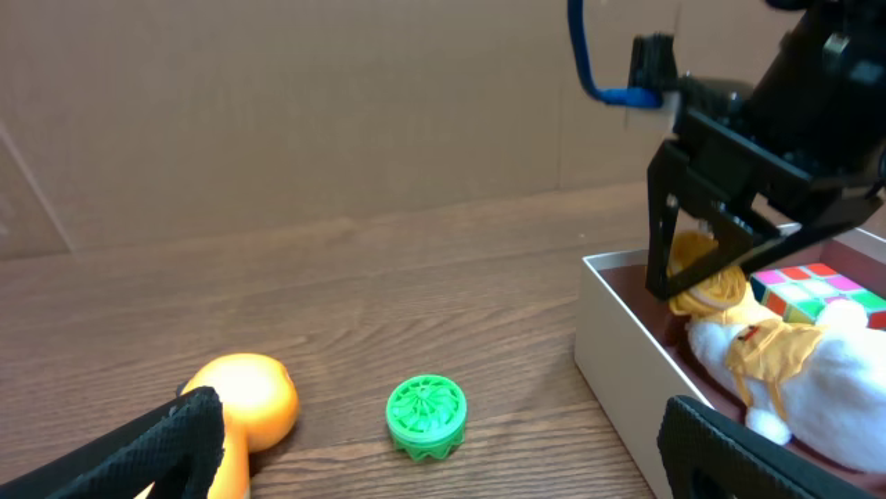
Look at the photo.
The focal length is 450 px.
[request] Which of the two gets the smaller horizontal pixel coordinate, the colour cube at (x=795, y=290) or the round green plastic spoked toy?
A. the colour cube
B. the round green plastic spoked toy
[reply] B. the round green plastic spoked toy
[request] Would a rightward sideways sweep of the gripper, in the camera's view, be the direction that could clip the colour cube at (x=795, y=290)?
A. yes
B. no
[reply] A. yes
